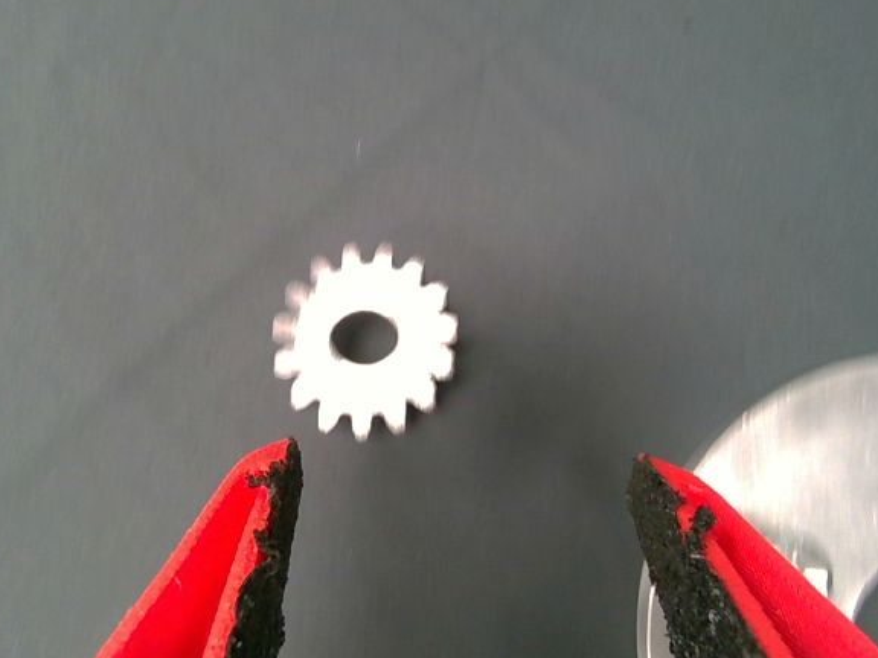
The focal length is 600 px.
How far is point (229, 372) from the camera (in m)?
0.151
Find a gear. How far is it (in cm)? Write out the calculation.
Pixel: (345, 386)
Opposite edges: (365, 262), (365, 439)
Apparent span = 439 − 262 = 177 px
Physical span ≈ 4.1 cm
Depth = focal length × physical span ÷ apparent span = 600 × 4.1 ÷ 177 = 13.9 cm
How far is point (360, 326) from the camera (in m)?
0.151
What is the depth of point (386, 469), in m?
0.145
